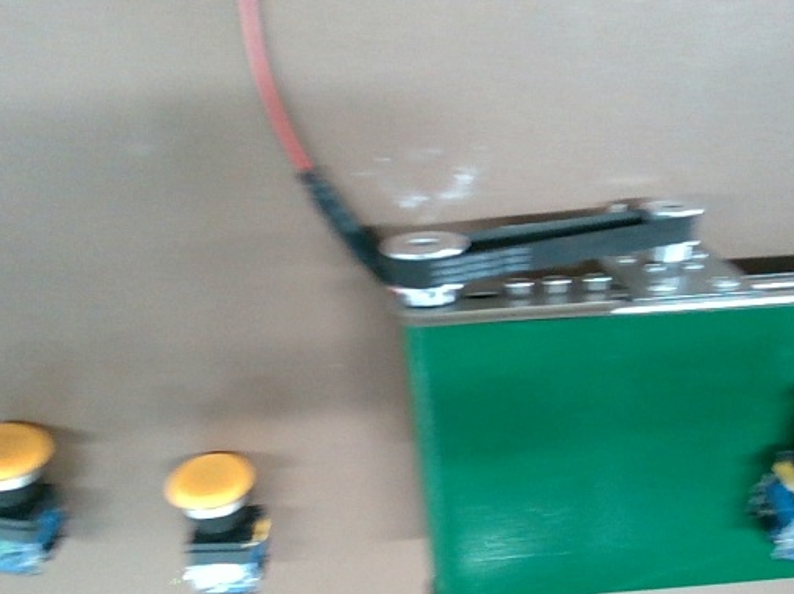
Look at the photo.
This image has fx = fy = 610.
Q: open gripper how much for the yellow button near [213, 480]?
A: 43 mm.
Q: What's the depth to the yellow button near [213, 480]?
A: 309 mm.
